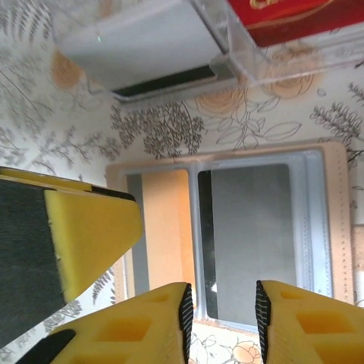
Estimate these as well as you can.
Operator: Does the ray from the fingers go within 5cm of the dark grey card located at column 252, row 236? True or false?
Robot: True
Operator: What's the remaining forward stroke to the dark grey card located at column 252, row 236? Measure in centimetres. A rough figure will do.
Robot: 6
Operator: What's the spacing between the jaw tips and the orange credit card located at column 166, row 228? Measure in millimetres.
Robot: 99
